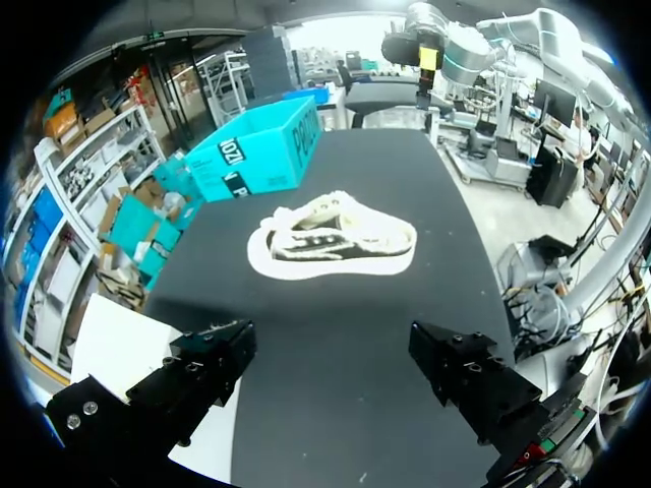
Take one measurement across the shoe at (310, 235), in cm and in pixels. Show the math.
Physical size: about 25.8 cm
Endpoints: (249, 239), (415, 230)
Size in pixels = sqrt((415 - 249)^2 + (239 - 230)^2) = 166 px
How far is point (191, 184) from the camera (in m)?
1.685
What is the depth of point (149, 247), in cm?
92.5
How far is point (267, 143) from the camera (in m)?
0.399
